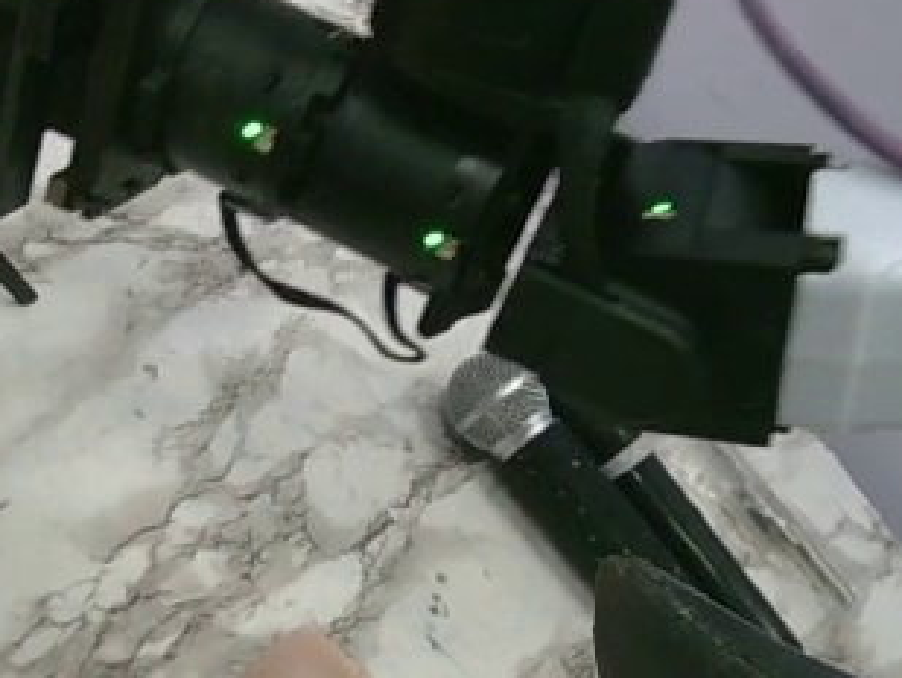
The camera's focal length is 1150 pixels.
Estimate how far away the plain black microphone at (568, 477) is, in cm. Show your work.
Actual span ≈ 4.3 cm
Endpoints: (527, 513), (591, 458)
Apparent span = sqrt((591 - 527)^2 + (513 - 458)^2) = 84 px
Depth = focal length * actual span / apparent span = 1150 * 4.3 / 84 = 58.9 cm
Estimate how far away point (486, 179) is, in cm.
29.2
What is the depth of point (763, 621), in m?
0.59
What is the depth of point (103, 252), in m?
0.55
